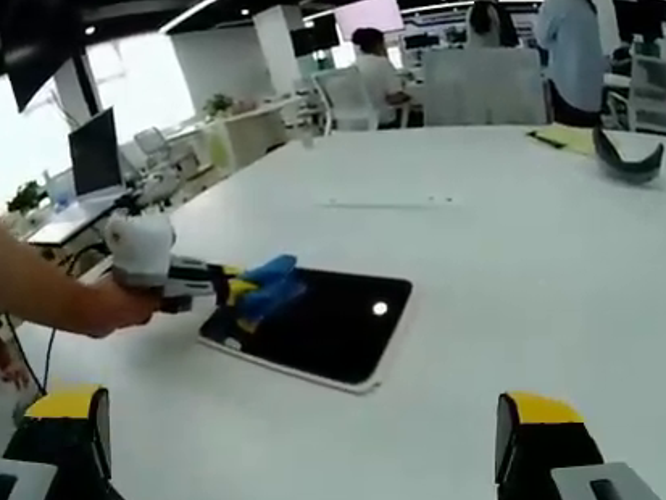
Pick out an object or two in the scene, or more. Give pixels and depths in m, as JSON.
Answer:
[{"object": "blue cloth", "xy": [271, 281], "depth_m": 0.429}, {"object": "yellow sheet", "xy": [555, 136], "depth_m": 0.739}]

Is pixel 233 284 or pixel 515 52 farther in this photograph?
pixel 515 52

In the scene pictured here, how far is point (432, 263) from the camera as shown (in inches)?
16.77

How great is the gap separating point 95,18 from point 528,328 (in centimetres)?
514.4

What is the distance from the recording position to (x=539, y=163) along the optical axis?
0.633m

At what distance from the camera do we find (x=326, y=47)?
139.43 inches

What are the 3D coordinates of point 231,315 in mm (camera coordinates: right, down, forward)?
(-126, 83, 408)

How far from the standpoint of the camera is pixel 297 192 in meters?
0.763

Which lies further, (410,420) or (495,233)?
(495,233)

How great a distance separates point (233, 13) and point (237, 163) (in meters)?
3.376

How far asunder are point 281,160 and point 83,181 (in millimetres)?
681

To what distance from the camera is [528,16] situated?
14.862 feet

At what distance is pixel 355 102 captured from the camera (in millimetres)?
2203

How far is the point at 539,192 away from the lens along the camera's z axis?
0.525 meters

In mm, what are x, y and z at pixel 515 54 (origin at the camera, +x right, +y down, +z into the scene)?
(643, -648, 894)

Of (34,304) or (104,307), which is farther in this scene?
(104,307)

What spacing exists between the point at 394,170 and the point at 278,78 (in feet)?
18.314

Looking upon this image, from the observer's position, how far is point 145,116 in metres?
4.184
